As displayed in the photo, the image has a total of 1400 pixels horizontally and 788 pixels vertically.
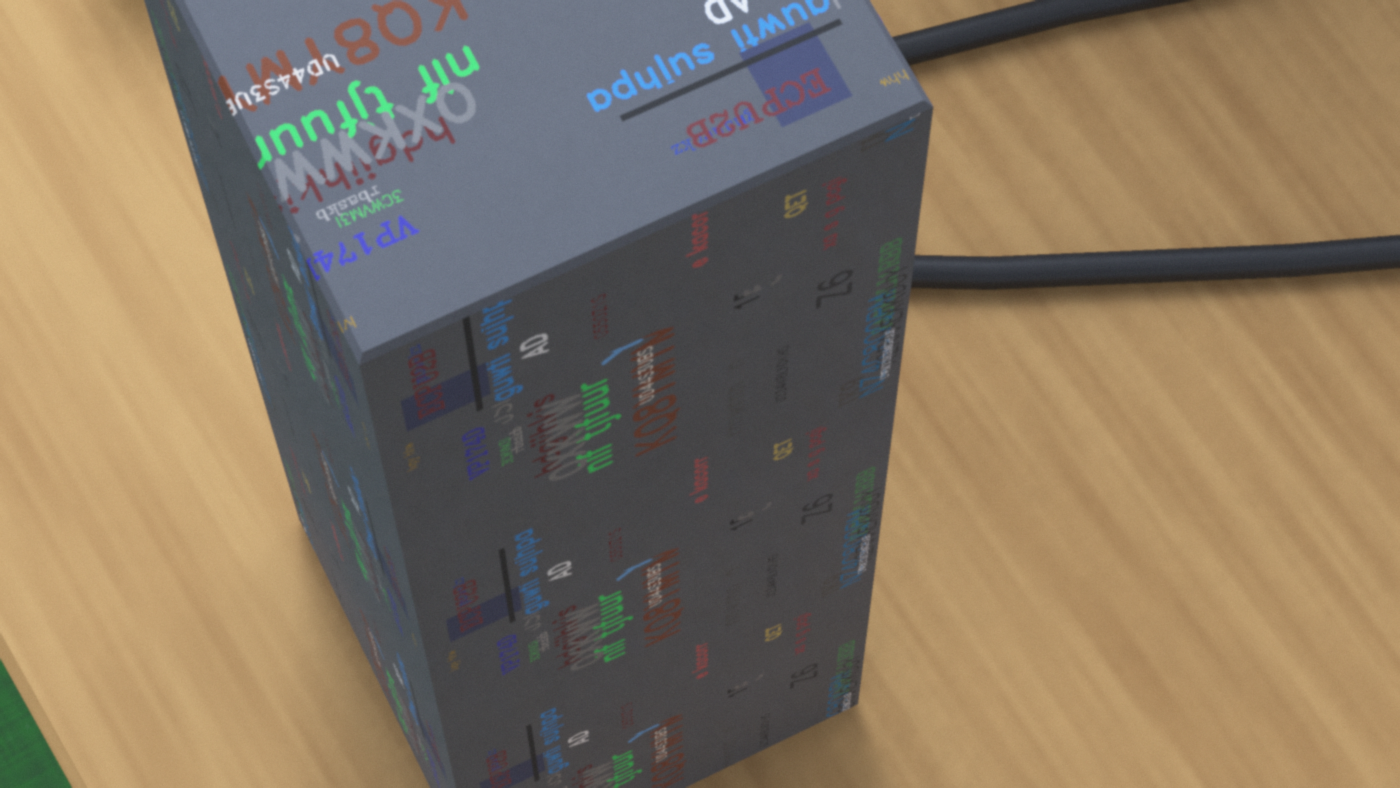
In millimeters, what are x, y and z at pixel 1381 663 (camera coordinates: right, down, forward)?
(108, 43, 543)

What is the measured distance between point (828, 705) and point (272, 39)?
0.663ft

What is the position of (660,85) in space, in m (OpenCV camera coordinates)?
(-0.004, -0.032, 0.359)

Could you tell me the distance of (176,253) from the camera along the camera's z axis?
0.57 metres

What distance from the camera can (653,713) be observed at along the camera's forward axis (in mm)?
494

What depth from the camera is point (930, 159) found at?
57.9cm

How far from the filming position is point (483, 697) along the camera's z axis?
0.45 meters

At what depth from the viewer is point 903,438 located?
55.9cm

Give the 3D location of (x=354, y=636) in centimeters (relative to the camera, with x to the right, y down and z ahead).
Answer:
(-5.5, 3.9, 54.6)

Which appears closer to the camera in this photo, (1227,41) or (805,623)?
(805,623)

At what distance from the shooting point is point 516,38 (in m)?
0.36

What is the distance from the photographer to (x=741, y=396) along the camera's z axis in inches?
15.91

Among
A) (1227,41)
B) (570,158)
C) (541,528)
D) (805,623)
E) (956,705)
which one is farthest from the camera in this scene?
(1227,41)

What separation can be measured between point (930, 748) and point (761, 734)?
2.8cm

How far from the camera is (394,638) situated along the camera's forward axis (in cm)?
46.7

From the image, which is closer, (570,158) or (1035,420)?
(570,158)

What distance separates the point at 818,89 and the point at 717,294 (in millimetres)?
28

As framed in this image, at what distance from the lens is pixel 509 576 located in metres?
0.42

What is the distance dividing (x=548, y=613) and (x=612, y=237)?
96 millimetres

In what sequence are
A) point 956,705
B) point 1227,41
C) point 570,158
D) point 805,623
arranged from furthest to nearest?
point 1227,41, point 956,705, point 805,623, point 570,158

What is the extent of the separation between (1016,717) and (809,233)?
0.18 metres

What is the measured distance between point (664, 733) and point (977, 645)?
0.210 feet

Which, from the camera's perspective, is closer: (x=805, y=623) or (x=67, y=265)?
(x=805, y=623)
